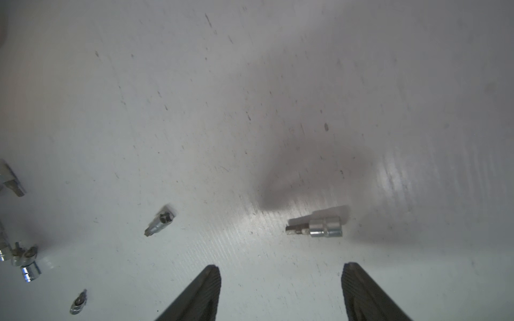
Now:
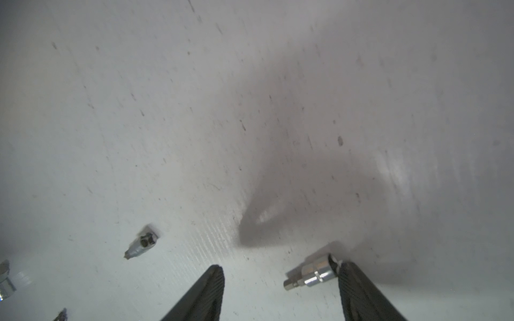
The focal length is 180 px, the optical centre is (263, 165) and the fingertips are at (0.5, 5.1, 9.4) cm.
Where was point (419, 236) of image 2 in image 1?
[393, 206]
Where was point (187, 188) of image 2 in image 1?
[201, 171]
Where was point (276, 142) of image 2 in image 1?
[275, 130]
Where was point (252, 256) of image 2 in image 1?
[256, 230]
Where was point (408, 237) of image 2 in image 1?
[384, 206]
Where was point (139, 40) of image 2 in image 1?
[166, 48]
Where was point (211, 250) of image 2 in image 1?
[220, 226]
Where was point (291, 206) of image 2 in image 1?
[288, 184]
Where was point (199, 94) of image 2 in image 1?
[213, 91]
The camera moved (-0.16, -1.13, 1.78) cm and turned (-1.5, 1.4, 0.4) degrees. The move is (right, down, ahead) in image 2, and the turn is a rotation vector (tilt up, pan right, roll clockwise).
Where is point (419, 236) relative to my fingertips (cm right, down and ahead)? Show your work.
Match in image 1: (393, 206)
Lens distortion: small
Without the rotation = (393, 206) rotated by (1.5, -1.4, -0.4) degrees = (386, 200)
Shift in y = 200 − 236 = -36 px
Pixels from centre = 200 − 165 = 35 px
Depth = (focal length × move down − pixels from centre × move ahead) / shift = (180 × (-1.13) − 35 × 1.78) / (-36) = (-203.4 − 62.3) / (-36) = -265.7 / (-36) = 7.4 cm
Right of the camera ≈ 6.4 cm
Down from the camera ≈ 2.7 cm
From the fingertips = (right, down, depth) − fingertips = (6.4, 2.7, 7.4) − (0.5, 5.1, 9.4) = (5.9, -2.4, -2.0) cm
Is that point where the fingertips would close? no
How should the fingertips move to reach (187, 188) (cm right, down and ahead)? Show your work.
Match in image 1: (201, 171)
Lens distortion: small
Without the rotation = (201, 171) rotated by (1.5, -1.4, -0.4) degrees = (196, 167)
Shift in y = 167 − 188 = -21 px
Pixels from centre = 167 − 165 = 2 px
Depth = (focal length × move down − pixels from centre × move ahead) / shift = (180 × (-1.13) − 2 × 1.78) / (-21) = (-203.4 − 3.56) / (-21) = -206.96 / (-21) = 9.9 cm
Right of the camera = (x − centre x) × depth / focal length = (187 − 263) × 9.9 / 180 = -4.2 cm
Down from the camera = (y − centre y) × depth / focal length = (188 − 165) × 9.9 / 180 = 1.3 cm
From the fingertips = (right, down, depth) − fingertips = (-4.2, 1.3, 9.9) − (0.5, 5.1, 9.4) = (-4.7, -3.8, 0.5) cm
Is that point where the fingertips would close? no
